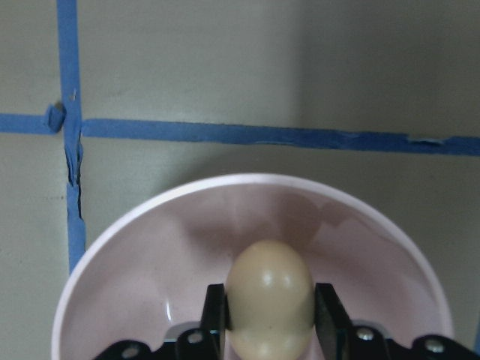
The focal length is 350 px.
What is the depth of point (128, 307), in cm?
18.2
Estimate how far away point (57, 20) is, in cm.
17.9
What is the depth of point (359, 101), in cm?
18.6
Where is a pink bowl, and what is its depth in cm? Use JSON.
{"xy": [139, 283], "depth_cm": 18.5}
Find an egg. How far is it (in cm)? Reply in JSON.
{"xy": [268, 286], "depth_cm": 14.4}
